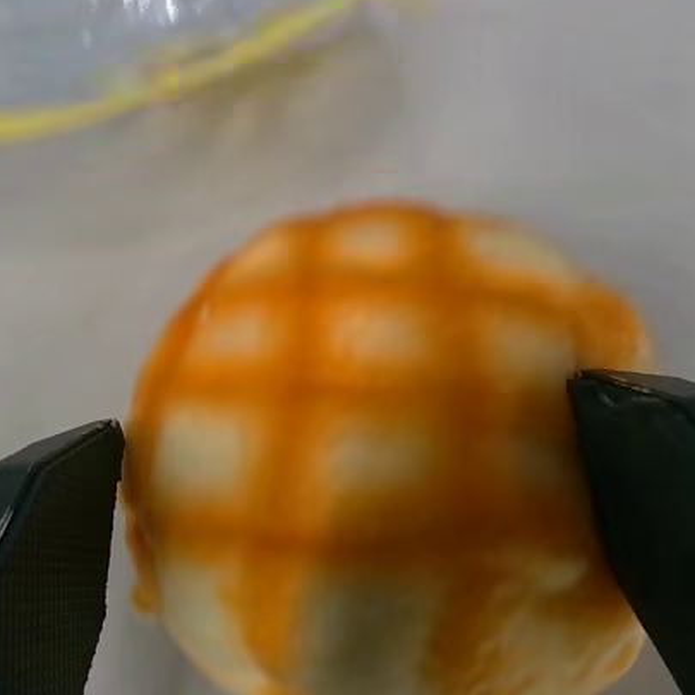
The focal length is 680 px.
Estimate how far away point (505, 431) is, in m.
0.082
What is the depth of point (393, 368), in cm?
8.3
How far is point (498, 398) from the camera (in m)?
0.083
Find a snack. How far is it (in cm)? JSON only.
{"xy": [373, 505], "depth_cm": 7.7}
